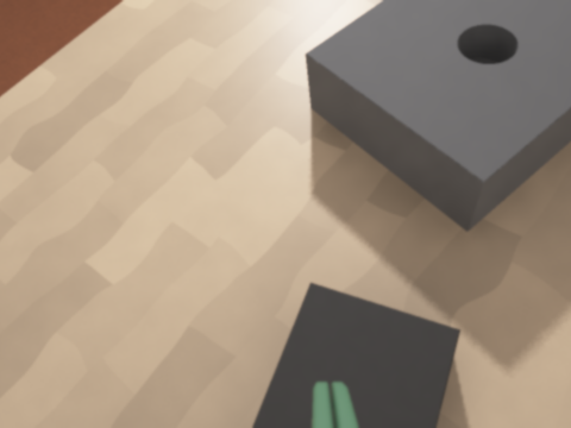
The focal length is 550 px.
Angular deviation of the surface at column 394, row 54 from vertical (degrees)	90
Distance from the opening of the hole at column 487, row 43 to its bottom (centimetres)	2.5
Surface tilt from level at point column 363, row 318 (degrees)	0
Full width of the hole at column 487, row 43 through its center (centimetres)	3.2
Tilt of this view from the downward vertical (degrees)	33
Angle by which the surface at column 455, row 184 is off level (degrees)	90
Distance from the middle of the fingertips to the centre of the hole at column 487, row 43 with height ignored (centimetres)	23.6
